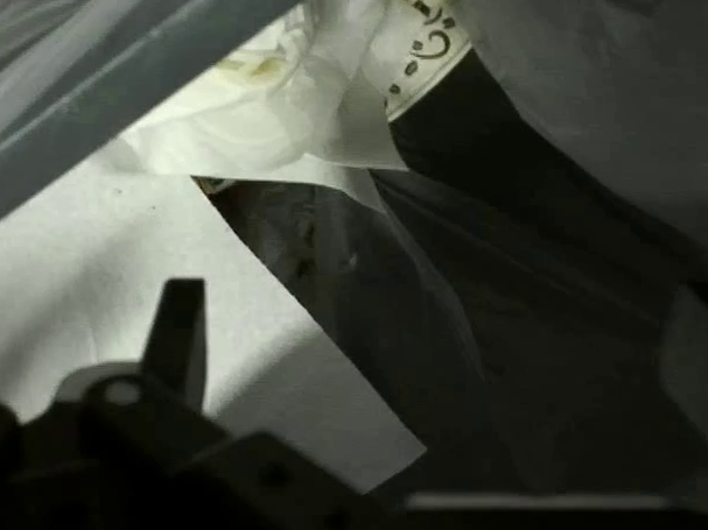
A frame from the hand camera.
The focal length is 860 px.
Q: which is nearer, the small rectangular plastic-lined bin located at (103, 97) or the spot at pixel (582, 360)
Use a full sentence.
A: Looking at the small rectangular plastic-lined bin located at (103, 97) and the spot at pixel (582, 360), the camera sits closer to the small rectangular plastic-lined bin located at (103, 97).
Q: Give the depth of the spot at pixel (685, 396) relative to the camera. Use a full sentence.
A: As far as I can tell, the spot at pixel (685, 396) is 16.0 centimetres from the camera.
Q: Who's closer to the camera, the spot at pixel (1, 383) or the spot at pixel (271, 384)? Use a full sentence.
A: Of the spot at pixel (1, 383) and the spot at pixel (271, 384), nearest the camera position is the spot at pixel (1, 383).
Q: What depth does the camera see the spot at pixel (356, 460) at? Use a full sentence.
A: The photo places the spot at pixel (356, 460) at a depth of 35.4 centimetres.
Q: Tell me if the spot at pixel (643, 456) is beyond 13 centimetres from the camera. (yes/no)
A: Yes.
Q: Distance from the spot at pixel (643, 456) to the spot at pixel (271, 384)? Use a full sentence.
A: distance from the spot at pixel (271, 384) to the spot at pixel (643, 456) is roughly 14.7 centimetres
Q: Quick one: depth of the spot at pixel (695, 447)? Tell me briefly.
A: The depth of the spot at pixel (695, 447) is 31.4 centimetres.
